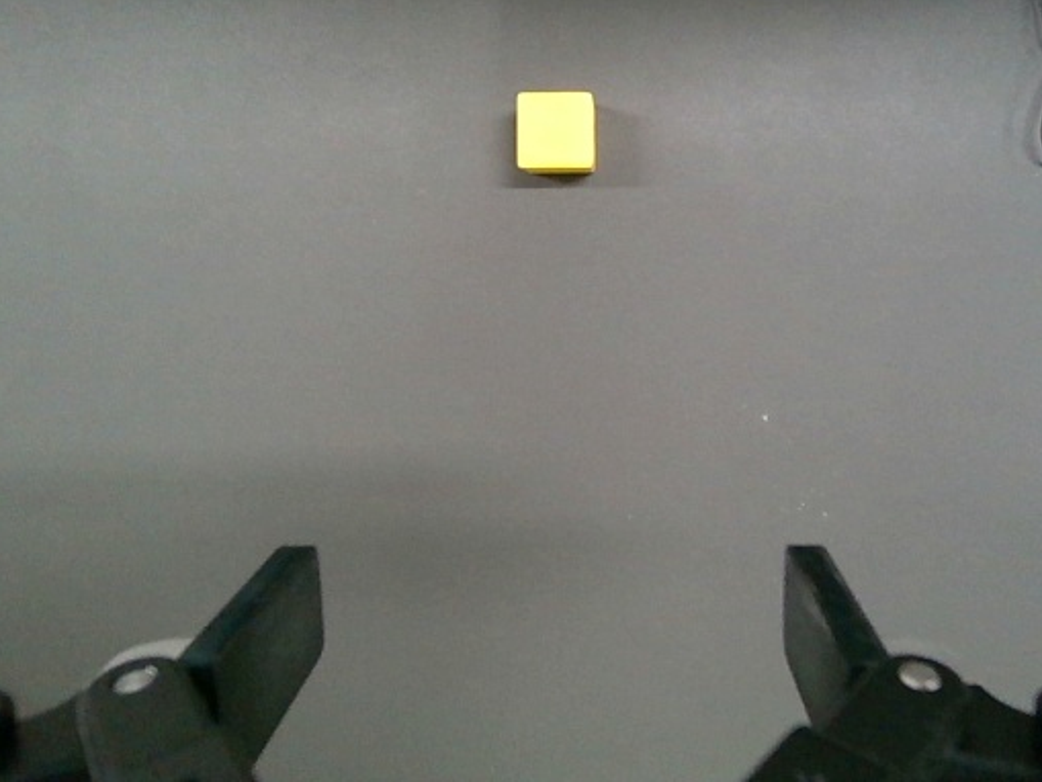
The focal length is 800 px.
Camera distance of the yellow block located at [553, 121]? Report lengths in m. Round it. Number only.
0.52
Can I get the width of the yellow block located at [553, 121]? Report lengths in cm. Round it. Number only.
5
